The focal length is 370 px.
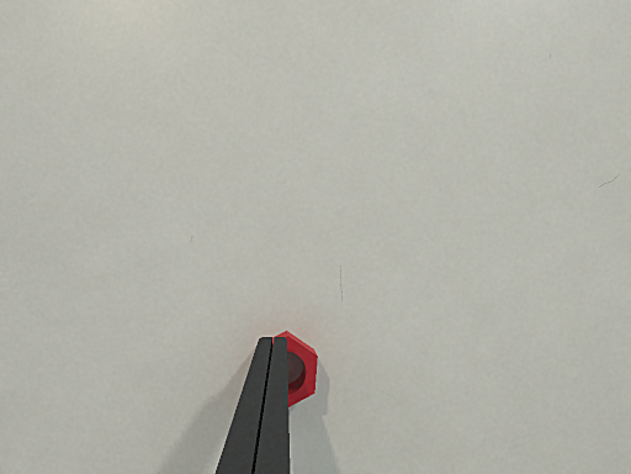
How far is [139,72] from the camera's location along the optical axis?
0.125 meters

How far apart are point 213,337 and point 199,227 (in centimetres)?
3.6

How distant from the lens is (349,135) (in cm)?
13.1

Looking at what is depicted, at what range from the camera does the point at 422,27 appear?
13.8cm

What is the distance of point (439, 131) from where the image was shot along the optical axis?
0.445ft

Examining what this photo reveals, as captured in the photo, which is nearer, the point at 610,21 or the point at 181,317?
the point at 181,317

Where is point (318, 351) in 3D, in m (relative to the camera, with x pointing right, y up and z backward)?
(0.001, -0.038, -0.124)

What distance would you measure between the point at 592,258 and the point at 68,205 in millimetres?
185

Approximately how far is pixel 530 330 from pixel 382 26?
123 millimetres

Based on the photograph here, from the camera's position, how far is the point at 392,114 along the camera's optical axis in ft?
0.440

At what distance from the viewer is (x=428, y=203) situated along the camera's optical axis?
0.436 feet

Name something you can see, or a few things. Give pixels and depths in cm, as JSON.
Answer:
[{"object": "nut", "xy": [303, 379], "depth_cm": 11.5}]

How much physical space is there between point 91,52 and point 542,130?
164 mm

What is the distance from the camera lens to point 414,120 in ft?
0.442

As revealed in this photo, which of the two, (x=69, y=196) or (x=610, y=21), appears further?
(x=610, y=21)

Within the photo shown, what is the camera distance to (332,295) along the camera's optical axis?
12.6 cm

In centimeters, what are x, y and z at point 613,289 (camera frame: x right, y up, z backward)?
(11.2, -2.0, -13.9)
